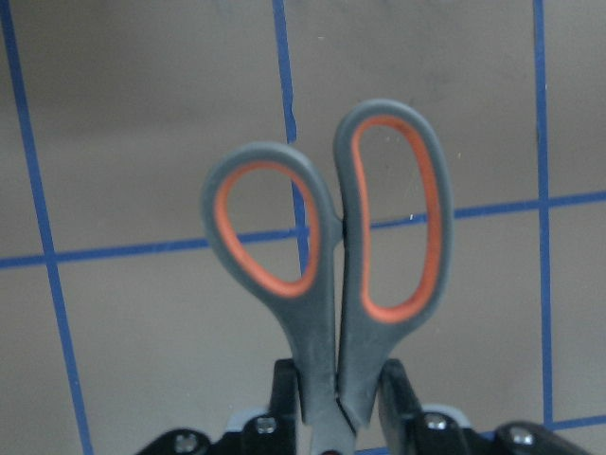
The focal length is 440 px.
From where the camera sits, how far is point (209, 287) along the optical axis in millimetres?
424

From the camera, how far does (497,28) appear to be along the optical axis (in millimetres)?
405

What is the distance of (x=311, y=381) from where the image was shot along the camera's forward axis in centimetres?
14.2

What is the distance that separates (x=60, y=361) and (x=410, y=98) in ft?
1.380

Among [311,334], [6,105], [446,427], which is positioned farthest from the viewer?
[6,105]

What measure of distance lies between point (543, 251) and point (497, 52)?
19.8cm

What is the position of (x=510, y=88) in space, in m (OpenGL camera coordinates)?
(0.194, 0.132, -0.413)

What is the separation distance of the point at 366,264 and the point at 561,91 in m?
0.381

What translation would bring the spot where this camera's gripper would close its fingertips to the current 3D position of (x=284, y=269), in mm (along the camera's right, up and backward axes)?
(-31, 19, -265)

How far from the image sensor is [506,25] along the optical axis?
405 mm

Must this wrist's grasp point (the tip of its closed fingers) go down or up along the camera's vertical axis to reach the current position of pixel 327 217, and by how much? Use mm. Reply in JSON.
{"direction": "up", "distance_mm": 61}

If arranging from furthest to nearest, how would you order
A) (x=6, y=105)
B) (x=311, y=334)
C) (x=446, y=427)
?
(x=6, y=105) > (x=311, y=334) > (x=446, y=427)

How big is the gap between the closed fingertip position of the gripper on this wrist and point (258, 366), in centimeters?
29.5

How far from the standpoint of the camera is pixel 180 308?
0.426m

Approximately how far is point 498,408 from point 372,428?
134mm

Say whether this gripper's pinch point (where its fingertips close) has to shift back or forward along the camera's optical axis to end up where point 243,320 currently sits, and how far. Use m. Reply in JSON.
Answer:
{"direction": "forward", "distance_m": 0.271}

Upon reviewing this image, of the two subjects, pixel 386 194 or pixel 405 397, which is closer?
pixel 405 397

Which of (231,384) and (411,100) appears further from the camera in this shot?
(231,384)

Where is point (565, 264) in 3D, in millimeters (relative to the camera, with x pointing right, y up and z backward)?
(262, -36, -440)

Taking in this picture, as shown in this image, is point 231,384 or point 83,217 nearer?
point 83,217

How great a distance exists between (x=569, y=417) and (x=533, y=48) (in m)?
0.378

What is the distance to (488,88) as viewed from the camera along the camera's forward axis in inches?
16.21

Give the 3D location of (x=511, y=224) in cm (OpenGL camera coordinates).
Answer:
(20.4, 0.5, -43.1)

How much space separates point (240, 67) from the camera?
39.8cm

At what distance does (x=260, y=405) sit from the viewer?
0.445 meters

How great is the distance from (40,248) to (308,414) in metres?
0.366

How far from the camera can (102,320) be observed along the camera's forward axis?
42.4cm
